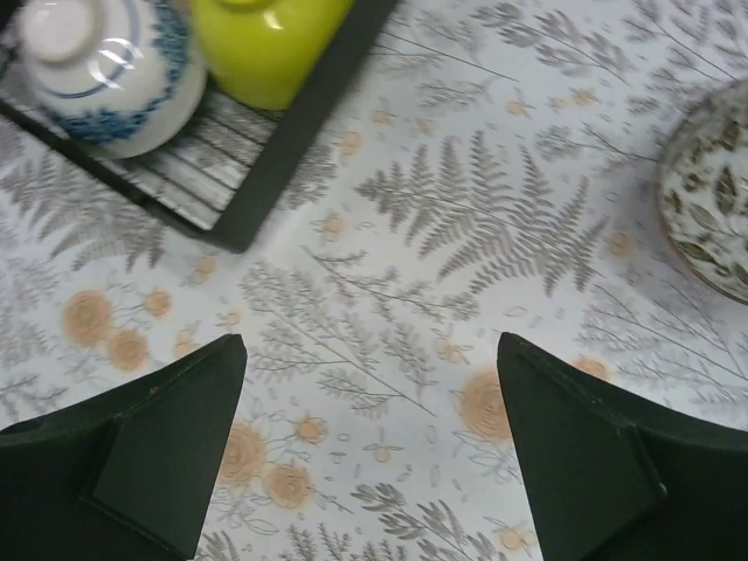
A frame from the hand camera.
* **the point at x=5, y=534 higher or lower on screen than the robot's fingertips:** lower
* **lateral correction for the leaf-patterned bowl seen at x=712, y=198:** right: 19.4 cm
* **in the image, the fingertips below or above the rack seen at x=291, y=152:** below
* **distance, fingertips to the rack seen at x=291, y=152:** 16.2 cm
